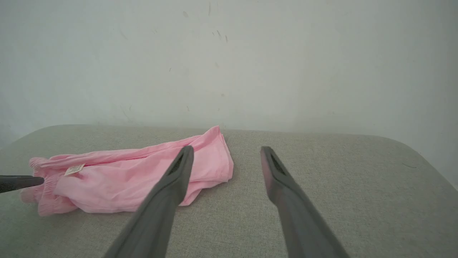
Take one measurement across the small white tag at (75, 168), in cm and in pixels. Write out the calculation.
Physical span: about 2.6 cm
Opposite edges: (66, 171), (83, 166)
Span in pixels = sqrt((83 - 66)^2 + (171 - 166)^2) = 18 px
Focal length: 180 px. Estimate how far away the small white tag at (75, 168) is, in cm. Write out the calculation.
Depth = focal length * physical span / span in pixels = 180 * 2.6 / 18 = 26.0 cm
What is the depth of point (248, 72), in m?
0.48
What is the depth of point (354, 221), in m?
0.22
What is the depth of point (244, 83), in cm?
49.9
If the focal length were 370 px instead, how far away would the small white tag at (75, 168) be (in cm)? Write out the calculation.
Depth = focal length * physical span / span in pixels = 370 * 2.6 / 18 = 53.4 cm
